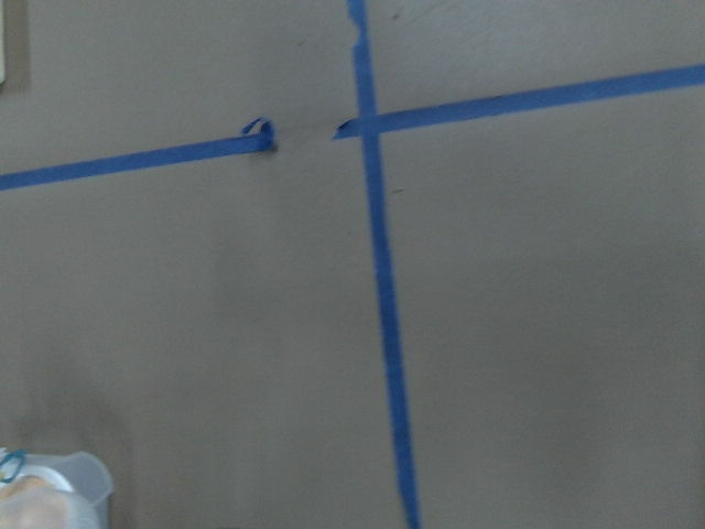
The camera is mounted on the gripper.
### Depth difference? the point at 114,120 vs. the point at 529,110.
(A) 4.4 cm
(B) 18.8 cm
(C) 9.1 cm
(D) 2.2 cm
(A) 4.4 cm

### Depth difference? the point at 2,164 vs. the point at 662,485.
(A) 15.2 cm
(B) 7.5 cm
(B) 7.5 cm

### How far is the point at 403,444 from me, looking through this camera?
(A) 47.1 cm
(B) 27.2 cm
(B) 27.2 cm

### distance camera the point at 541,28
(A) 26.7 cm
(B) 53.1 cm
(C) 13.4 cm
(A) 26.7 cm

